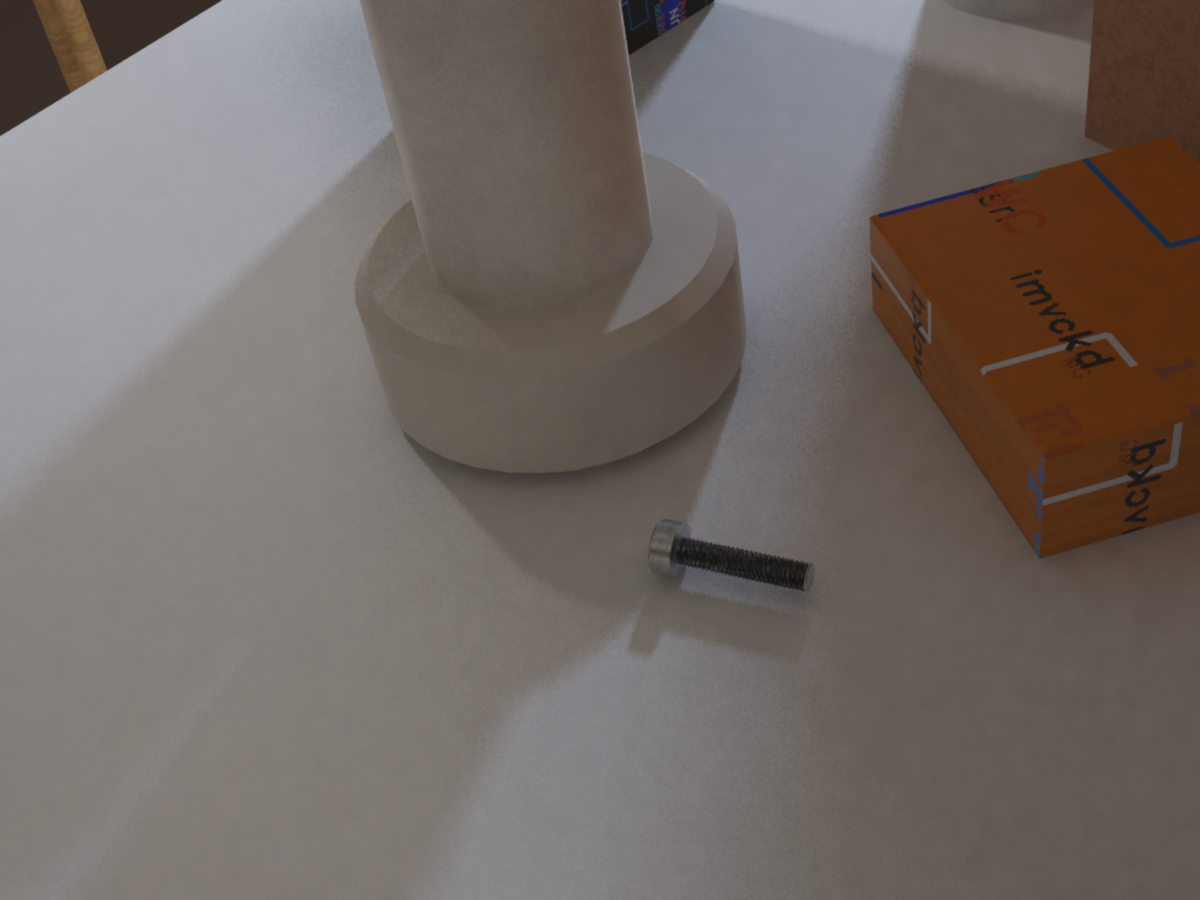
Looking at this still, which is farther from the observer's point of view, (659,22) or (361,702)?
(659,22)

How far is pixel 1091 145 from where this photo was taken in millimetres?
417

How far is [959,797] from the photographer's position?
0.902 feet

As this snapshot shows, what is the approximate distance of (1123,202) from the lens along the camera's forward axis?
13.73 inches

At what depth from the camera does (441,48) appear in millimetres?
300

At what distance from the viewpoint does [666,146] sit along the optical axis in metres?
0.45

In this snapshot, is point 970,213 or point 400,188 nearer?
point 970,213

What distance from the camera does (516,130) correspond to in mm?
311

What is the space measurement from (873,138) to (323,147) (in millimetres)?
163

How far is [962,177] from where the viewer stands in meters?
0.41

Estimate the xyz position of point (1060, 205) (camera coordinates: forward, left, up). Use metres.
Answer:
(0.351, -0.102, 0.054)

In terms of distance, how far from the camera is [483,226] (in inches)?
12.88

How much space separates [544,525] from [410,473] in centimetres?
3.8

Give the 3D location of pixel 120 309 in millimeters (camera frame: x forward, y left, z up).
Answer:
(425, 129, 38)

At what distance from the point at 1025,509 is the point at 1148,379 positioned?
34 millimetres

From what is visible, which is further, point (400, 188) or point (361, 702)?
point (400, 188)

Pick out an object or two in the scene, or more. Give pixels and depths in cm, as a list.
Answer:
- bolt [722,559]: 31.4 cm

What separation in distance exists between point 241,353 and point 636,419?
0.12 m
